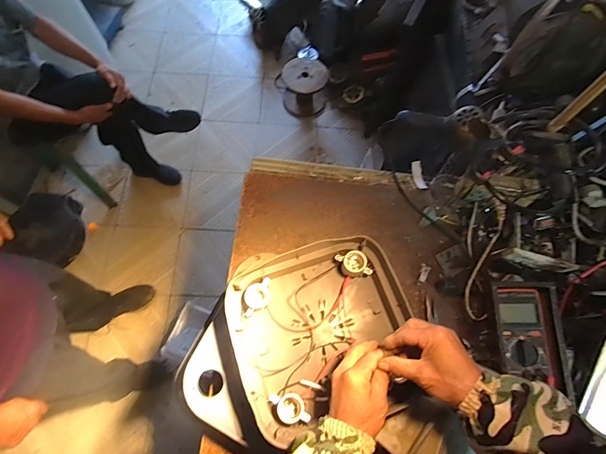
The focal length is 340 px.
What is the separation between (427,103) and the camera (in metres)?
1.062

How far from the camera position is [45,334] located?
2.157ft

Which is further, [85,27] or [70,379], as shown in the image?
[85,27]

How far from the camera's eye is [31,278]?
2.118ft

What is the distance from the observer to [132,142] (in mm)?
1347

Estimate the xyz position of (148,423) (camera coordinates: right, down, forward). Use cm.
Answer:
(-54.9, 69.8, 118.9)

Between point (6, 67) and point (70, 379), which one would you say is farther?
point (6, 67)

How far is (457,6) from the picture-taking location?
0.939 metres

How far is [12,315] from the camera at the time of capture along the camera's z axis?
577 millimetres

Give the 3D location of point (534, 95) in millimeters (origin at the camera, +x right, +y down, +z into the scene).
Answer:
(498, -284, 731)

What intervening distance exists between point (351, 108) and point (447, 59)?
0.808 metres

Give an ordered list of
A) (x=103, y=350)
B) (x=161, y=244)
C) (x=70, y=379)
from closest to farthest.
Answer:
(x=70, y=379)
(x=103, y=350)
(x=161, y=244)

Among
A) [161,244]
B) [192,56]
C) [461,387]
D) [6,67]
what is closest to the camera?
[461,387]

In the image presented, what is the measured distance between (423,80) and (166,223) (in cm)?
114.8

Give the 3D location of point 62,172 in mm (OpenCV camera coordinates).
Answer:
(-1067, -242, 1494)

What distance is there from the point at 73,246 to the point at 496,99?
1.507m

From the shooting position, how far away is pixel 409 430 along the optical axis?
47.2 centimetres

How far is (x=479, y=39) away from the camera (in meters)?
0.834

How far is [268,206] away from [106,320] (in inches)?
33.48

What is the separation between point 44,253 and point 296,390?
3.958 ft

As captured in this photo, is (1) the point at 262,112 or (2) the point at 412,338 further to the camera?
(1) the point at 262,112

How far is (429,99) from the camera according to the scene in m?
1.049

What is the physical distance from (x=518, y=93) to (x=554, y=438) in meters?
0.694
